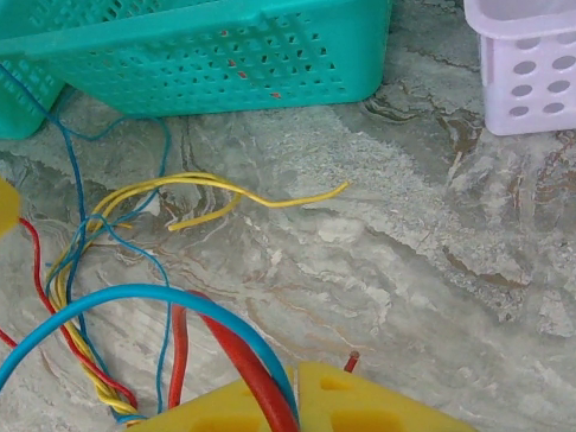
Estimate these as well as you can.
Prompt: Give the depth of the surface at 218,99 relative to the camera.
(A) 29.7 centimetres
(B) 6.9 centimetres
(C) 3.3 centimetres
(D) 14.3 centimetres
Response: (A)

Prompt: Compute the depth of the surface at 119,262 in camera coordinates.
(A) 29.0 centimetres
(B) 42.9 centimetres
Response: (A)

Prompt: Which is farther from the spot the photo was taken from, the surface at 327,160 or the surface at 166,114?
(A) the surface at 166,114
(B) the surface at 327,160
Response: (A)

